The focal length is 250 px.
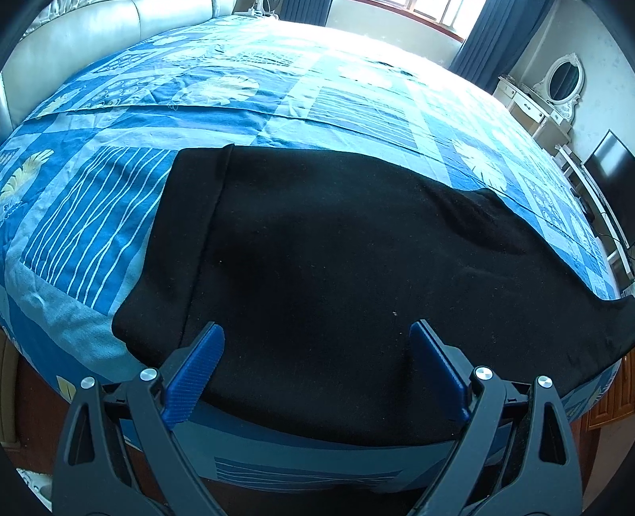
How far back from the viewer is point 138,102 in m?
0.230

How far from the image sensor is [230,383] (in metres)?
0.095

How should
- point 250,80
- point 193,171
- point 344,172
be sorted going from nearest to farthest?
point 193,171 < point 344,172 < point 250,80

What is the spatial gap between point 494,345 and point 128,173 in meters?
0.320

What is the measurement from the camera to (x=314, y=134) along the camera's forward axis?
0.770 ft

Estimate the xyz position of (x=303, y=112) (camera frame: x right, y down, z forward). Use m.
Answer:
(-0.016, -0.176, 0.259)

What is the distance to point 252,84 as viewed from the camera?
29.1 centimetres

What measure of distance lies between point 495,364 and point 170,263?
20.8cm

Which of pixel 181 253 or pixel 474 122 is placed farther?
pixel 474 122

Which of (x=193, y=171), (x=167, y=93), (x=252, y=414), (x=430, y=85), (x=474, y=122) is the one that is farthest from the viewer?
(x=430, y=85)

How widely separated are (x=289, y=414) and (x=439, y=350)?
0.070 metres

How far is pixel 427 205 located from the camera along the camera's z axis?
0.171 meters

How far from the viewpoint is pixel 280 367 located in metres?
0.103

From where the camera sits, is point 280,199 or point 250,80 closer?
point 280,199

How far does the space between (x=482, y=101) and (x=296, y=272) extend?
1.192 m

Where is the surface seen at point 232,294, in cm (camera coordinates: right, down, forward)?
(-4.2, 1.8, 11.5)

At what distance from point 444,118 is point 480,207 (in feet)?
1.049

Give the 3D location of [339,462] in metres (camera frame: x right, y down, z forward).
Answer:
(0.013, 0.120, 0.107)

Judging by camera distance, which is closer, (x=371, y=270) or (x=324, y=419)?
(x=324, y=419)

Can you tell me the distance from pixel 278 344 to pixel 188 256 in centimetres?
6.6

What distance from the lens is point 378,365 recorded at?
0.358ft

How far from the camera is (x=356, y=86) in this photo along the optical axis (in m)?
0.359

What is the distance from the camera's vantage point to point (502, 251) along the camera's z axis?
0.606ft
